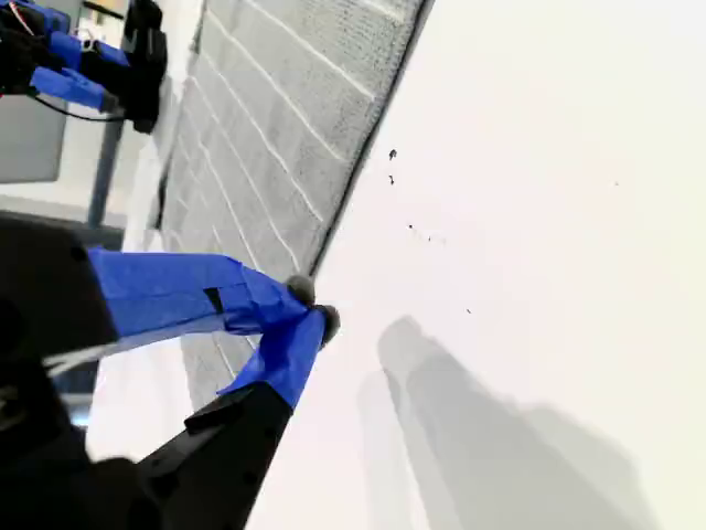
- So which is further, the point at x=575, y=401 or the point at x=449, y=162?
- the point at x=449, y=162
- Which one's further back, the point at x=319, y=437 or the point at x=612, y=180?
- the point at x=319, y=437
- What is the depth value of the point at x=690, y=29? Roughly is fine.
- approximately 9 centimetres
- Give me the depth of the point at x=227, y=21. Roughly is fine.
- approximately 36 centimetres
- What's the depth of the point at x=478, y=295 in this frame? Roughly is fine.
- approximately 12 centimetres
